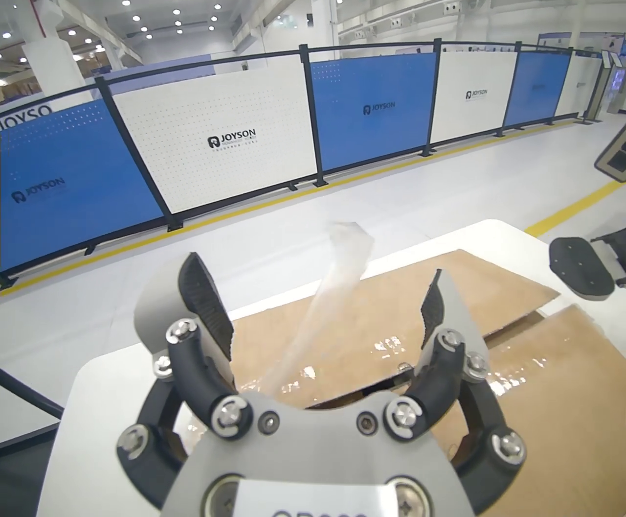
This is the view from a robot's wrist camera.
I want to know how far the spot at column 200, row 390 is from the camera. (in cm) 6.5 cm
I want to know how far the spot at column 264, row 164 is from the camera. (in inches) 87.6 in
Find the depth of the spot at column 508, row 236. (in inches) 21.3 in
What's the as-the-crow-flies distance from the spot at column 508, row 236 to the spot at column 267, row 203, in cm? 210.9 cm
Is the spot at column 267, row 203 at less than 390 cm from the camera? Yes
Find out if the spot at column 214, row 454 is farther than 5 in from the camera No
